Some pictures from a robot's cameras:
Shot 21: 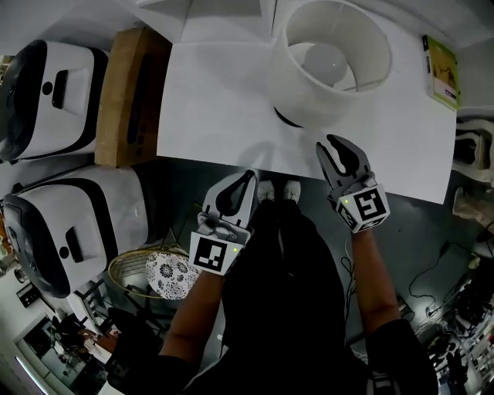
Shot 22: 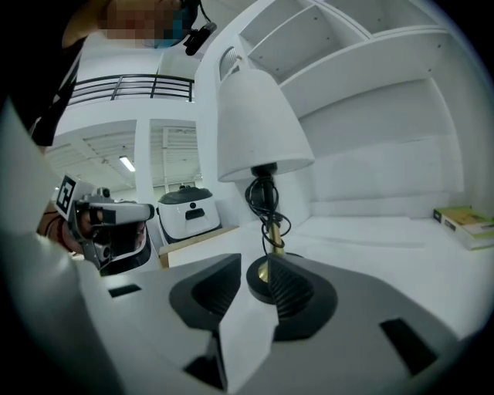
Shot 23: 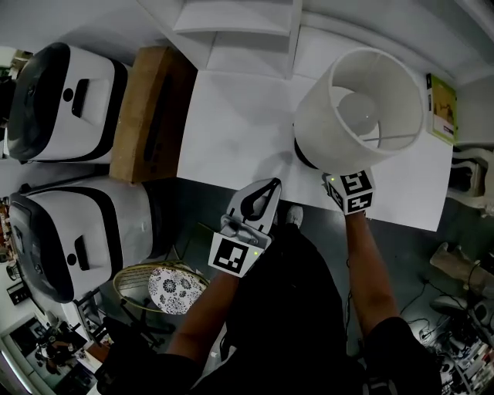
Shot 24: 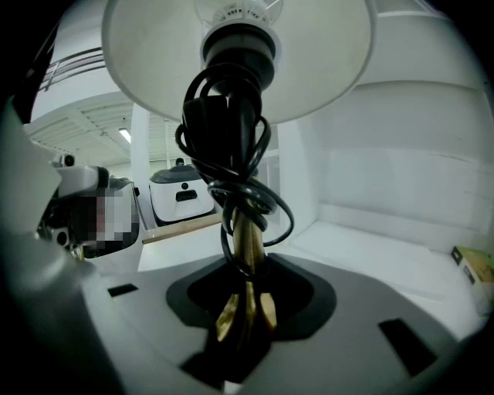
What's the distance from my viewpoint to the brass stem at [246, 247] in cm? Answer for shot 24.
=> The z-distance from the camera to the brass stem at [246, 247] is 9.1 cm.
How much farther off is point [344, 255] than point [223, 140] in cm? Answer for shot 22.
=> Measured from the camera, point [344, 255] sits behind point [223, 140] by 5.8 cm.
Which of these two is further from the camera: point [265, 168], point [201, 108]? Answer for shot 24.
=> Between point [265, 168] and point [201, 108], the more distant from the lens is point [265, 168].
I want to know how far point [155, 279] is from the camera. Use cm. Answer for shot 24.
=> The distance from the camera to point [155, 279] is 18.4 cm.
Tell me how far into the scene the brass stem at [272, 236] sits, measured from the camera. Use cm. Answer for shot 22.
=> The brass stem at [272, 236] appears at a camera distance of 18.0 cm.
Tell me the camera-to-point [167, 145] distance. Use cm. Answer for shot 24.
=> Point [167, 145] is at a depth of 310.8 cm.
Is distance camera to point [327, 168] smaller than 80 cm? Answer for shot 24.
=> Yes.
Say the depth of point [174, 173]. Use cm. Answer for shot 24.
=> Point [174, 173] is at a depth of 77.3 cm.
